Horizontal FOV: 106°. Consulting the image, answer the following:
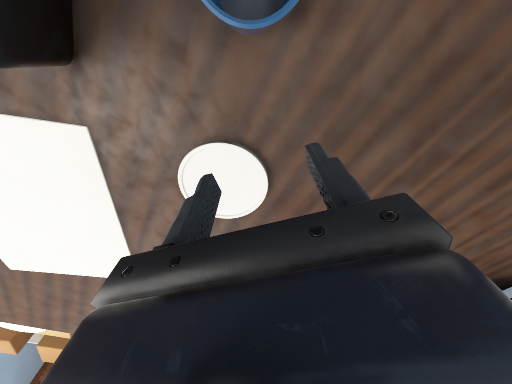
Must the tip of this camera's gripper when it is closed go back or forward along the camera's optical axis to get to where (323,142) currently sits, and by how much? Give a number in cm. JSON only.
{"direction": "forward", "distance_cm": 9.6}

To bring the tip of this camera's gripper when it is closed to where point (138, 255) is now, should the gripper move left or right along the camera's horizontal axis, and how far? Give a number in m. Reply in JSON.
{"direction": "left", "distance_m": 0.051}

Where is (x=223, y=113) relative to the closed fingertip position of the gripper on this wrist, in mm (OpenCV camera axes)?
(-42, -76, 76)

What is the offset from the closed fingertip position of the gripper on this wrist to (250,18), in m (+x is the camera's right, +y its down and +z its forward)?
(-0.008, -0.141, 0.023)

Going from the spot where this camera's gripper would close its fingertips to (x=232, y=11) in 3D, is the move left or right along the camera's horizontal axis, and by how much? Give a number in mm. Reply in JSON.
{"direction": "left", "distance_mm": 24}

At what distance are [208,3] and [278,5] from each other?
0.09m

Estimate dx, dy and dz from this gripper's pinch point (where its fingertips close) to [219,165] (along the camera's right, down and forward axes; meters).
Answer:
(-0.052, -0.018, 0.107)

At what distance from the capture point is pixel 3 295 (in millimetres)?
476

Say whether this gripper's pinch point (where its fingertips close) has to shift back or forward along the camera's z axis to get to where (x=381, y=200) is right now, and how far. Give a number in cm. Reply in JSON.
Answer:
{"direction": "back", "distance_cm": 9.3}

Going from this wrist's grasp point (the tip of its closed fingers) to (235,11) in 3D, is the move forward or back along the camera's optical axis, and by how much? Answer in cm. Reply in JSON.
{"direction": "forward", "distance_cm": 2.0}

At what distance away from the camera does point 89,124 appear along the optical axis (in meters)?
0.24

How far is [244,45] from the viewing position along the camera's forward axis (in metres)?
0.19

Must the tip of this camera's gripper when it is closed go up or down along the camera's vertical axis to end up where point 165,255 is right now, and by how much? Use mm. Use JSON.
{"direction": "down", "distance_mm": 41}

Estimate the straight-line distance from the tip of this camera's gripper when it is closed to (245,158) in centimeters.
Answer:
10.6

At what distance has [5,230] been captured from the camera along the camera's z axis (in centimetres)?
34.0

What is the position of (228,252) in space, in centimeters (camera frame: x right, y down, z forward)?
(-0.9, 2.0, 6.5)

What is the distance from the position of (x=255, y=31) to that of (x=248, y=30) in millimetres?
12

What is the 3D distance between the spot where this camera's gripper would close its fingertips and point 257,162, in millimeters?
105

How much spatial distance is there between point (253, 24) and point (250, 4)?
0.08 m

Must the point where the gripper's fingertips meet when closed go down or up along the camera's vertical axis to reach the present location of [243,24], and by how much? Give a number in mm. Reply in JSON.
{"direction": "up", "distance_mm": 85}
